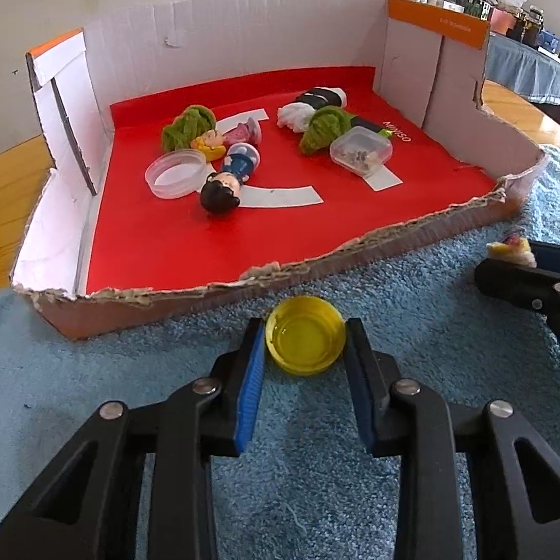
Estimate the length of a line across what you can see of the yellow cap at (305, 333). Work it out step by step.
Real span ≈ 3.0 cm
Edge pixels: (305, 296), (305, 375)
Span in pixels = 375 − 296 = 79 px
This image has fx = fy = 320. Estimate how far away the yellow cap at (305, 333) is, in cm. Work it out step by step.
Depth = focal length × real span / span in pixels = 320 × 3.0 / 79 = 12.2 cm
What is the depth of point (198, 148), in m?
0.192
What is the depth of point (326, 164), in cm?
20.5
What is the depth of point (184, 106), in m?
0.243
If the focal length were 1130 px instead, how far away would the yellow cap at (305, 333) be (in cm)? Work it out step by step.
Depth = focal length × real span / span in pixels = 1130 × 3.0 / 79 = 42.9 cm
